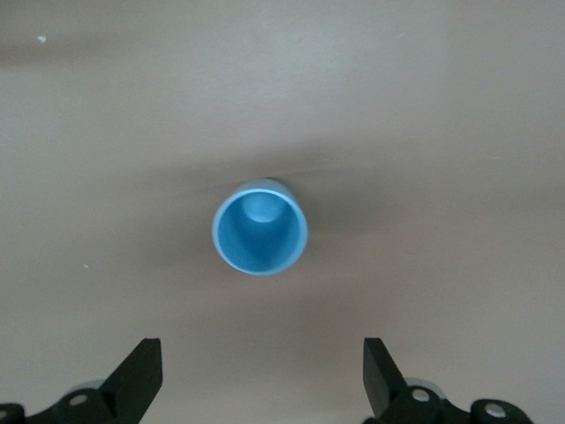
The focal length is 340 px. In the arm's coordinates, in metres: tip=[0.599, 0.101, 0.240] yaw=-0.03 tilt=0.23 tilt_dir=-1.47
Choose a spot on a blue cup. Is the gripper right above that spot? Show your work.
Blue cup: at (259, 227)
Spot straight below the gripper: (269, 205)
Offset right in the image ~ -0.011 m
Offset up in the image ~ -0.024 m
Image right, in the arm's axes = (cos(yaw), sin(yaw)) = (cos(-0.03), sin(-0.03)) = (1.000, -0.030)
Image up, in the arm's axes = (-sin(yaw), cos(yaw)) = (0.030, 1.000)
Move = offset right * image right + offset up * image up = -0.011 * (1.000, -0.030) + (-0.024) * (0.030, 1.000) = (-0.012, -0.024) m
Target = tip + move = (0.599, 0.101) + (-0.012, -0.024) = (0.587, 0.077) m
Length of the move = sqrt((-0.012)**2 + (-0.024)**2) = 0.027 m
Lined up (within 0.02 m)? 0.027 >= 0.02, so no
